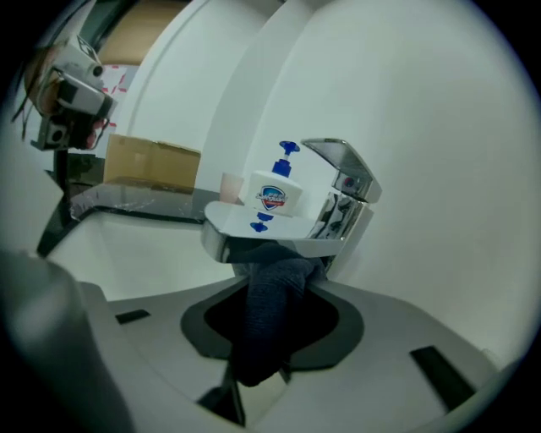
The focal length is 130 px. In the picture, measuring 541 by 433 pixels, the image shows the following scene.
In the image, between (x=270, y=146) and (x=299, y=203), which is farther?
(x=270, y=146)

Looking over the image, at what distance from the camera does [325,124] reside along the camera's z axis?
0.235 meters

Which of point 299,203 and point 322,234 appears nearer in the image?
point 322,234

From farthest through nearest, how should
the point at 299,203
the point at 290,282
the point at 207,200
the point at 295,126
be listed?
the point at 207,200 > the point at 295,126 > the point at 299,203 > the point at 290,282

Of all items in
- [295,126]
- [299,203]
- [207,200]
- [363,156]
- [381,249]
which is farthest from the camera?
[207,200]

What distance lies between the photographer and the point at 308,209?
262mm

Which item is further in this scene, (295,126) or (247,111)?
(247,111)

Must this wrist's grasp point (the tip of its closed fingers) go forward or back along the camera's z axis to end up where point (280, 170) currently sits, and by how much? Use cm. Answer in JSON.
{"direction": "forward", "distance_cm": 9.3}

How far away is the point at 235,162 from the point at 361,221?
57.9cm

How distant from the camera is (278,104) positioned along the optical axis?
41.0 cm

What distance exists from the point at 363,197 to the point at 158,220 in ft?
1.152

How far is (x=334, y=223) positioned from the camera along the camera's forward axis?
11.4 centimetres

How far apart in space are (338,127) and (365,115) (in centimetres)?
5.8

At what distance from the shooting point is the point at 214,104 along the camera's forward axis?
2.077 ft

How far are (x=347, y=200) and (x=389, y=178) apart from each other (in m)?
0.107

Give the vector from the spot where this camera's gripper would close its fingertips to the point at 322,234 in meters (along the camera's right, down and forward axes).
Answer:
(0.056, -0.033, 0.013)

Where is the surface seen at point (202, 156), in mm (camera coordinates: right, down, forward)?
(-305, -251, 488)

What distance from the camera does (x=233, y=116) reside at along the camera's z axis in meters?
0.469

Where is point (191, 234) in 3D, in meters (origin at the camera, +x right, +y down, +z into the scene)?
(-0.167, 0.042, 0.236)

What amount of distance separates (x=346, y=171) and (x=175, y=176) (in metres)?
0.964

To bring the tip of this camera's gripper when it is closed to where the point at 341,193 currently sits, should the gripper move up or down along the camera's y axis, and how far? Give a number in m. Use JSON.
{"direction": "up", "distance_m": 0.073}

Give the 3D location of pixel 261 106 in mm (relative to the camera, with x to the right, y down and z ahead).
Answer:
(-52, -512, 495)

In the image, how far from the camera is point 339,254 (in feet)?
0.355

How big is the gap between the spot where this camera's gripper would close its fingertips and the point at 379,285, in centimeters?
16.3

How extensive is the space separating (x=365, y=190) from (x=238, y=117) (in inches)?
24.12

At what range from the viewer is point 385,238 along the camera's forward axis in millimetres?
138

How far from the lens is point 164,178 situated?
677 millimetres
